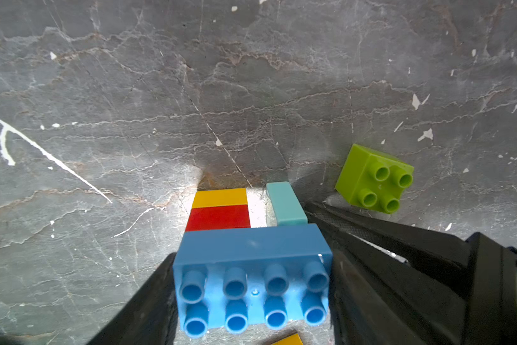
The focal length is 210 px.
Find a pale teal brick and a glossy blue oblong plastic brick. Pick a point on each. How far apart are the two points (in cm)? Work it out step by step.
Pale teal brick: pixel (286, 202), depth ≈ 12.0 cm
Glossy blue oblong plastic brick: pixel (252, 280), depth ≈ 8.0 cm
Gap in the image plane ≈ 2.5 cm
Depth gap = 12.0 - 8.0 = 4.0 cm
Distance = √(gap in the image plane² + depth gap²) = √(2.5² + 4.0²) = 4.7 cm
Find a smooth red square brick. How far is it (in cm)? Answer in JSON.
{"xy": [217, 217], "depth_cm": 11.1}
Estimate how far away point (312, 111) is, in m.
0.129
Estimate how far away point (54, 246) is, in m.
0.138
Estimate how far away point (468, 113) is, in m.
0.141
